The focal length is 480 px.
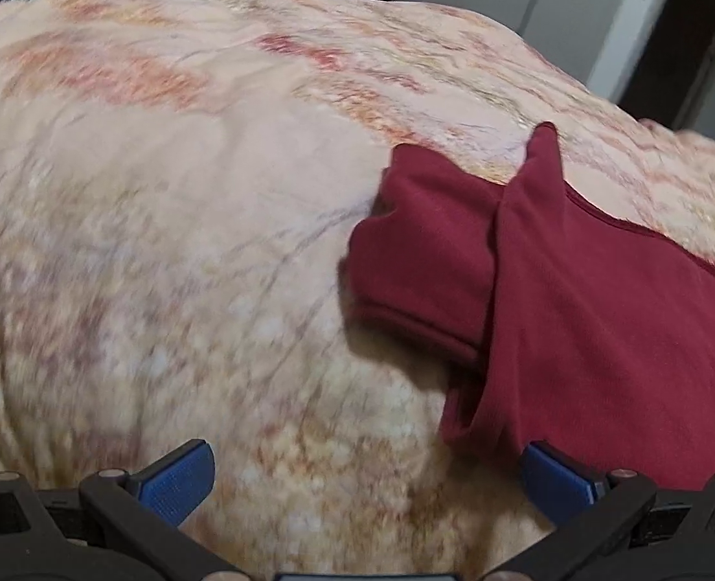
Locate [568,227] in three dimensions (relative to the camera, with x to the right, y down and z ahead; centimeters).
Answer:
(13.8, -4.4, 29.5)

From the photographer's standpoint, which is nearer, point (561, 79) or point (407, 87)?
point (407, 87)

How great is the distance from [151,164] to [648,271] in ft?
1.058

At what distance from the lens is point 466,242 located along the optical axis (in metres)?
0.207

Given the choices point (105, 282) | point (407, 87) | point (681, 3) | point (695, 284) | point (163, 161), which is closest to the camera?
point (105, 282)

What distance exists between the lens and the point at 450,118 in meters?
0.477

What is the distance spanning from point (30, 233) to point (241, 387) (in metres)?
0.147

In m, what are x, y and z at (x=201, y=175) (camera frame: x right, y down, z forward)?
(-0.082, -0.062, 0.241)

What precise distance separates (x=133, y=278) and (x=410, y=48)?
2.514 feet

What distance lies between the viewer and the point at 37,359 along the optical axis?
0.587 feet

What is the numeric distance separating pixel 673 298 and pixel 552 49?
2.709 m

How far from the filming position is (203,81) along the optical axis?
1.193 ft

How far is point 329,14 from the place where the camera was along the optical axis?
0.907 m

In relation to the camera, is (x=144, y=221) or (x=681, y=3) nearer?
(x=144, y=221)

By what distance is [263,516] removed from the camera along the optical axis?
0.152 meters

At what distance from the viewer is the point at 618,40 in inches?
87.25

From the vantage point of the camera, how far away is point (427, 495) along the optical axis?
15.6 cm

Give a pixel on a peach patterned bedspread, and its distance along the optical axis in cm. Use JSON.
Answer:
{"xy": [135, 203], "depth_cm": 22.0}
